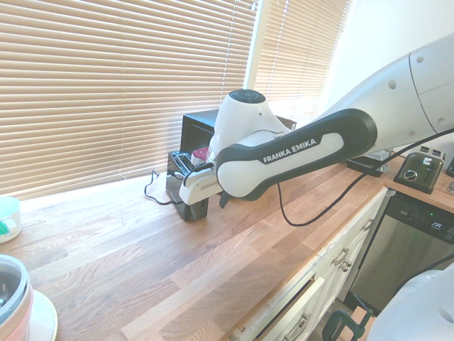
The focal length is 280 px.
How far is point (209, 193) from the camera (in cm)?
64.6
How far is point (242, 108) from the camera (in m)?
0.499
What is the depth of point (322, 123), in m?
0.361
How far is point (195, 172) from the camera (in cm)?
57.9
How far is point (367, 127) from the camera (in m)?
0.338
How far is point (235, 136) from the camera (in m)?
0.532
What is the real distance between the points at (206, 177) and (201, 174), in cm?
1.3
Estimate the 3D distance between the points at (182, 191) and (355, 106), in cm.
38.5
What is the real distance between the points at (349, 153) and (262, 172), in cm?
12.5
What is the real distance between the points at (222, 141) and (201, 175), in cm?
9.2
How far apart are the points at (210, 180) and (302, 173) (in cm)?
25.3
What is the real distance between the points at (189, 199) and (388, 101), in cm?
41.0
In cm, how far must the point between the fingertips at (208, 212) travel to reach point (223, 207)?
4.1
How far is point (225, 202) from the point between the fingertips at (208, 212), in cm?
5.0
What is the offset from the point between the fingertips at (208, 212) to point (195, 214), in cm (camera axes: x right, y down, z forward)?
-3.0, 0.0, -4.9
